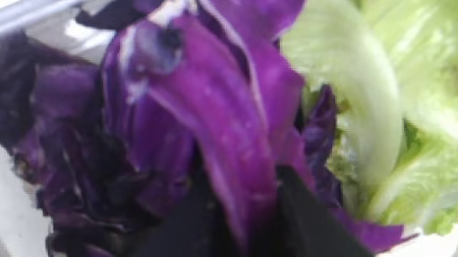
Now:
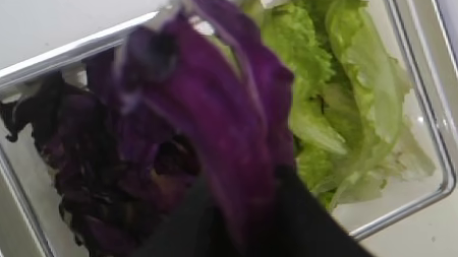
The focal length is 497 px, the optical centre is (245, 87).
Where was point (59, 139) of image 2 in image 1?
[36, 141]
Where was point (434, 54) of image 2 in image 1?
out of view
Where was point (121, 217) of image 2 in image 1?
hidden
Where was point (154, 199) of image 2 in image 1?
hidden
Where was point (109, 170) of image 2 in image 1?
[121, 183]
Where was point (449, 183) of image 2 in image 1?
out of view
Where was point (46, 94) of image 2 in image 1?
[6, 70]
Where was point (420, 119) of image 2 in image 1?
out of view
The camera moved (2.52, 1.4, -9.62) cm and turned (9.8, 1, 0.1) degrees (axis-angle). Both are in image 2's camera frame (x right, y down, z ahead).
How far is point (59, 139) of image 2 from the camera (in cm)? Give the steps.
Same point in image 1: (36, 141)
Lens distortion: small
With the camera's turn undone = (36, 141) rotated by (-9.8, -1, -0.1) degrees = (18, 231)
Disparity in y = 231 − 139 = 92 px
Pixels from centre = 231 − 87 = 144 px
Depth = (focal length × move down − pixels from centre × move ahead) / disparity = (497 × 1.4 − 144 × (-9.62)) / 92 = (695.8 − (-1385.28)) / 92 = 2081.08 / 92 = 22.6 cm
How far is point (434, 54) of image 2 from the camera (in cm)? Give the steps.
Same point in image 1: out of view, so can't triangulate
Depth ≈ 28.2 cm
